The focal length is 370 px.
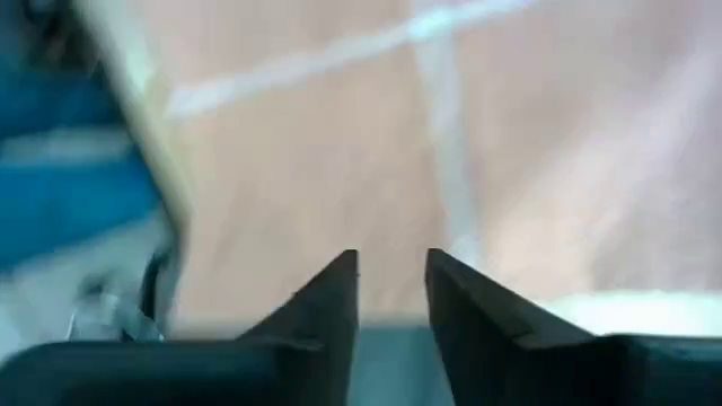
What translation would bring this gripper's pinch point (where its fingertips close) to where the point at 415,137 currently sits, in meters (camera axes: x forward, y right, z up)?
(0.095, 0.020, 0.056)

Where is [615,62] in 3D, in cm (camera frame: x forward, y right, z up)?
(16.9, 11.9, 6.6)

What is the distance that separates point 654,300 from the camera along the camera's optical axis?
0.626 feet

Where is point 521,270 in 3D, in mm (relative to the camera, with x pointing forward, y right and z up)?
(207, 91, -37)

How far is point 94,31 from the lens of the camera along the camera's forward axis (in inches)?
9.60

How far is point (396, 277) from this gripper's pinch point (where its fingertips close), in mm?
126

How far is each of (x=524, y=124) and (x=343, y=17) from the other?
11.2 centimetres

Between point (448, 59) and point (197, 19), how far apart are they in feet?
0.509

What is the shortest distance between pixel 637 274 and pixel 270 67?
234 mm

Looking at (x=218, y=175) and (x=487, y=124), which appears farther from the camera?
(x=218, y=175)

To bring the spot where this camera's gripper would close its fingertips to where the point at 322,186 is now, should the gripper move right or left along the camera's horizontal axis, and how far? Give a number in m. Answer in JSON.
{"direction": "left", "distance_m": 0.035}

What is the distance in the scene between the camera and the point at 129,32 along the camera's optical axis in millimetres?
240

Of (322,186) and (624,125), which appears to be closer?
(624,125)

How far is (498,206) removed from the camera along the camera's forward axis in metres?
0.202

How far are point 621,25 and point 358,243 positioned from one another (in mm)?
174

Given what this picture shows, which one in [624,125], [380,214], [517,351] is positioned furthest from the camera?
[380,214]

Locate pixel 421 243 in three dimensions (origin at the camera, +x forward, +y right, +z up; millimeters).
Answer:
(220, 36, -23)

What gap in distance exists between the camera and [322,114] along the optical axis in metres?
0.217

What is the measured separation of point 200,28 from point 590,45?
21.7 cm

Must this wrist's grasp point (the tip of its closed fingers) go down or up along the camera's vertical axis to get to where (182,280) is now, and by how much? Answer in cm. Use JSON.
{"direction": "down", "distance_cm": 4.1}

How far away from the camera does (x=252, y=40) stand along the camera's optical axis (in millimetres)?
217

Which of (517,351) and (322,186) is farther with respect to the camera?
(322,186)

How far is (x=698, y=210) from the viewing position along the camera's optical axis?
0.175m

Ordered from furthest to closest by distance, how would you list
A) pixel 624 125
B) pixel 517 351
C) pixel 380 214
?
1. pixel 380 214
2. pixel 624 125
3. pixel 517 351

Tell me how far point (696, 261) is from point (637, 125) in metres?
0.075

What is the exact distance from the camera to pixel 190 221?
268 mm

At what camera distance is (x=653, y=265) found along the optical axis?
0.187 metres
